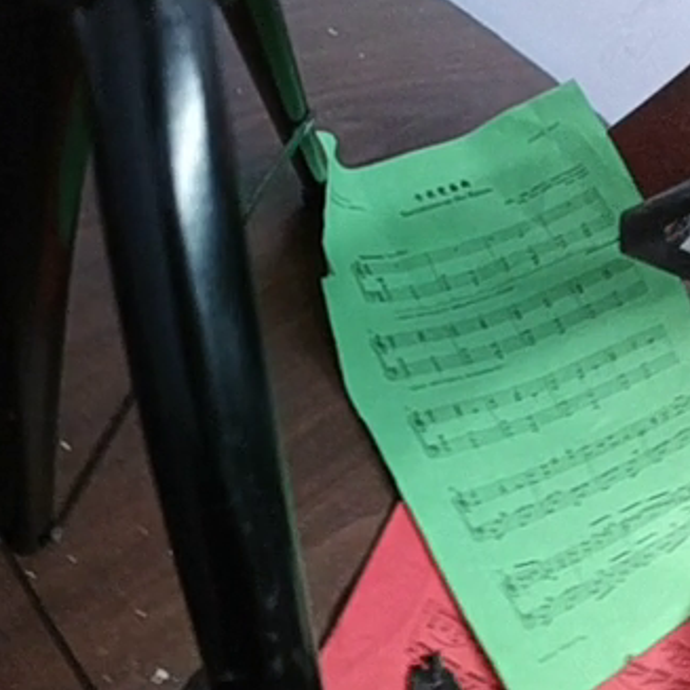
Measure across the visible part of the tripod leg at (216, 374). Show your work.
Real size ≈ 1.1 cm
Edge pixels: (135, 388), (264, 367)
Size in the image = √((264 - 135)² + (388 - 367)²) = 131 px
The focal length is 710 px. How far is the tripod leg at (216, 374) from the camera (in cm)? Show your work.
Distance = focal length × real size / size in the image = 710 × 1.1 / 131 = 6.0 cm
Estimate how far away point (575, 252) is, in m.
0.37
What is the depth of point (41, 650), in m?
0.21
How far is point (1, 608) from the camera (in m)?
0.21
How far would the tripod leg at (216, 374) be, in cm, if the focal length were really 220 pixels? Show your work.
Distance = focal length × real size / size in the image = 220 × 1.1 / 131 = 1.8 cm
